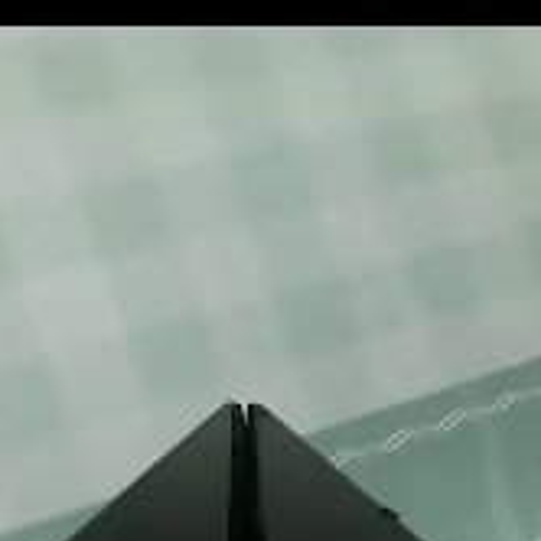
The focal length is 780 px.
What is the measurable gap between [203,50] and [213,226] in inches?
3.47

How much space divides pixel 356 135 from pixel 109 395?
0.611 ft

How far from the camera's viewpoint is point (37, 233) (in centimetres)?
35.9

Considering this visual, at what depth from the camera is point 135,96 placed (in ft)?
1.248

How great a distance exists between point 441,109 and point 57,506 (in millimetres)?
288

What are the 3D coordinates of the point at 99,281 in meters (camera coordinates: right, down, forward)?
(-0.080, 0.005, 0.366)

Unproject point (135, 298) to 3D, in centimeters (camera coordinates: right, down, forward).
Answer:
(-6.4, 1.3, 37.0)

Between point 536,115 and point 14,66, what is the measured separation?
0.940ft

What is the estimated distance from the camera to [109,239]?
0.370 metres

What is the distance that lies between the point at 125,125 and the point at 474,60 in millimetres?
204

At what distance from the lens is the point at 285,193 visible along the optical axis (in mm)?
401

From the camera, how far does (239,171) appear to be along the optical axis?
0.395 m

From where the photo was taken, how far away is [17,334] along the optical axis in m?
0.352

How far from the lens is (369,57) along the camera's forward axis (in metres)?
0.428

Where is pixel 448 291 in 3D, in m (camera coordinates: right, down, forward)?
(0.096, 0.012, 0.425)

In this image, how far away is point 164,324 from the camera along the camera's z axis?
37.4cm

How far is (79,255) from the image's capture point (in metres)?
0.364

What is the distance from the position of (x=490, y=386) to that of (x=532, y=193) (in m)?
0.113
